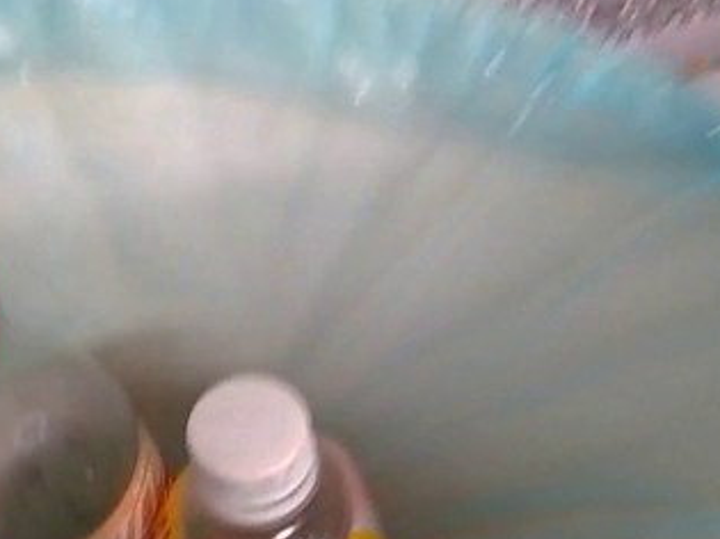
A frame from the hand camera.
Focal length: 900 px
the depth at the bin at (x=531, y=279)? approximately 20.8 cm
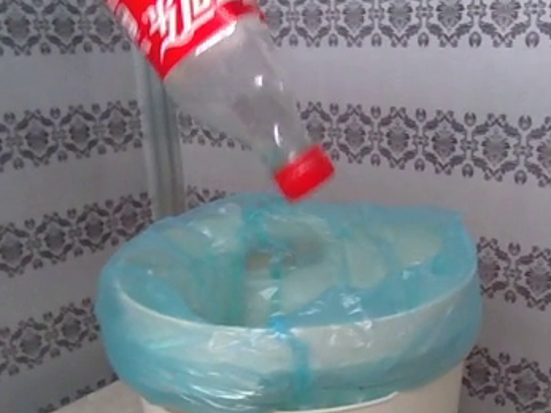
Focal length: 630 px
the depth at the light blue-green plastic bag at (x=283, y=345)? approximately 33.9 cm
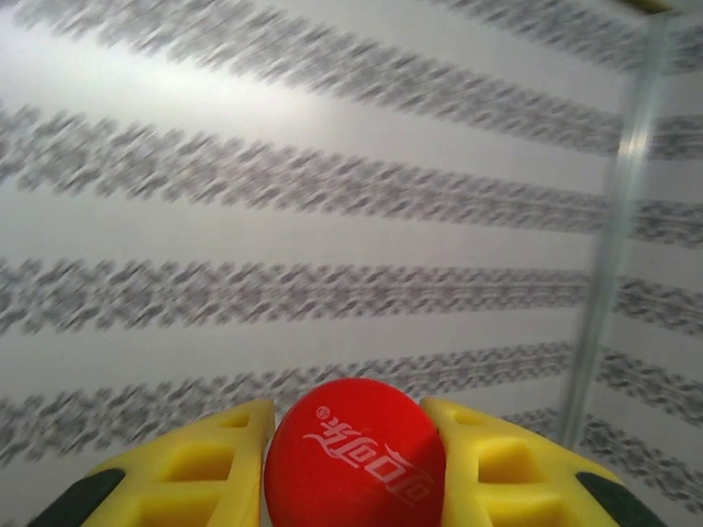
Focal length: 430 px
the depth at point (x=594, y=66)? approximately 68.2 cm
